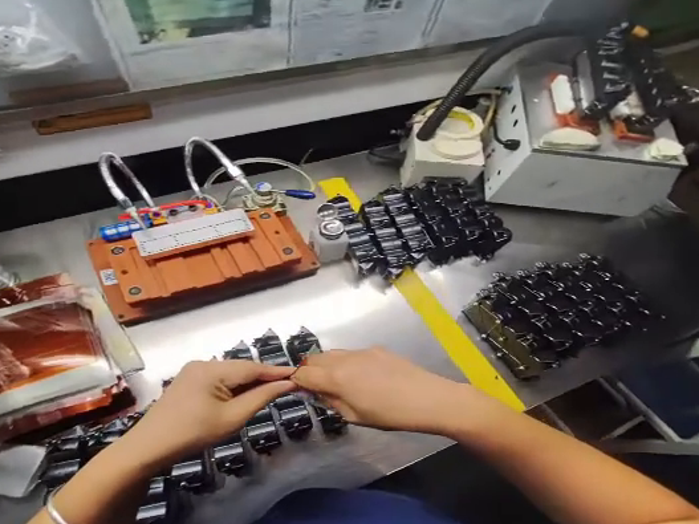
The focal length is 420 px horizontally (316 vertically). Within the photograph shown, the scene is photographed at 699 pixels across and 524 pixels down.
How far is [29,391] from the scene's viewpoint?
1.624 ft

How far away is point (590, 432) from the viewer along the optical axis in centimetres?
127.2

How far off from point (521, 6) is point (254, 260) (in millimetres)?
638

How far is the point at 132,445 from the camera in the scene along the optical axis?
0.248 meters

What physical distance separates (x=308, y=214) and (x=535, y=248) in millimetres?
438

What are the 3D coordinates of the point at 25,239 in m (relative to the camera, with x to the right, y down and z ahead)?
(-0.557, -0.049, 0.697)

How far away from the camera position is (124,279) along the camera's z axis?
578 millimetres

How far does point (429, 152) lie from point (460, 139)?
7.5 centimetres

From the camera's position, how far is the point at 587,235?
0.865 metres

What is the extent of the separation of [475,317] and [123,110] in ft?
2.155

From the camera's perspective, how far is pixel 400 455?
0.556m

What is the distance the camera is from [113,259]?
59.4 cm

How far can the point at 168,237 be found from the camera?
1.969 feet

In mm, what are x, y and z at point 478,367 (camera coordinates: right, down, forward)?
(203, 222, 649)

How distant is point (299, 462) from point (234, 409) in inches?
13.63

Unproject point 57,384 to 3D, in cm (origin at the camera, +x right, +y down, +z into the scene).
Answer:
(-37.5, 20.8, 49.7)

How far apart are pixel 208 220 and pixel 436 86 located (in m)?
0.511

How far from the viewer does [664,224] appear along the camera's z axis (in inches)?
35.34
